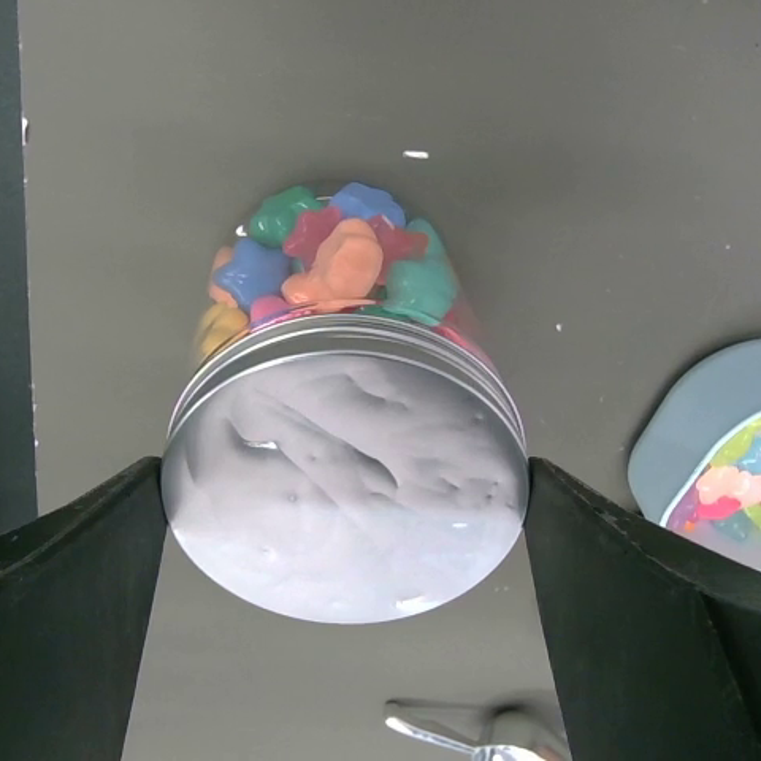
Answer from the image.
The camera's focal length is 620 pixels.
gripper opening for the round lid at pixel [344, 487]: 7.9 cm
